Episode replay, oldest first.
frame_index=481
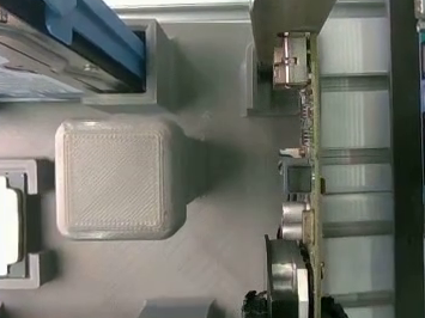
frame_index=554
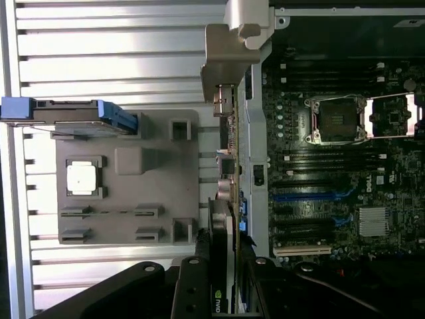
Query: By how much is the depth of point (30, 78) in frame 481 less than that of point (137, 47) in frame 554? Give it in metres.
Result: 0.219 m.
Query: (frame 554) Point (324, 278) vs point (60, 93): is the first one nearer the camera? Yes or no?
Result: Yes.
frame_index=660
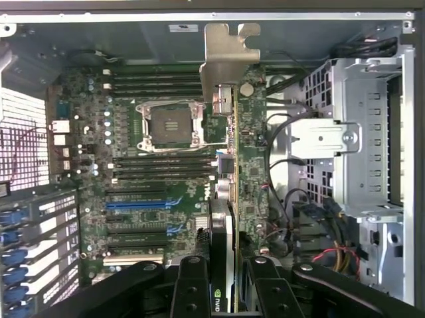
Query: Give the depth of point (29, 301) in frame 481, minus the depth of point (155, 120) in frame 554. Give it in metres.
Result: -0.146 m.
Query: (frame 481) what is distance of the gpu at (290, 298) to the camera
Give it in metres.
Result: About 0.131 m.
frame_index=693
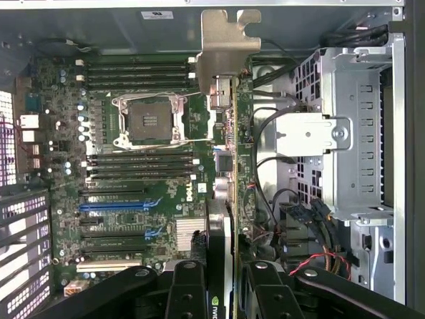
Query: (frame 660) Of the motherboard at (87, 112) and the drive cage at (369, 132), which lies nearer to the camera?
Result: The drive cage.
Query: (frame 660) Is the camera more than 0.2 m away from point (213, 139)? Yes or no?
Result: Yes.
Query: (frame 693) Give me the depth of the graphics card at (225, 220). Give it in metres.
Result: About 0.135 m.
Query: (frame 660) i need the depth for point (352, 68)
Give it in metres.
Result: About 0.271 m.
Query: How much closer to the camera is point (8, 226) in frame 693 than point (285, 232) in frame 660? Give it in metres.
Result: 0.059 m.
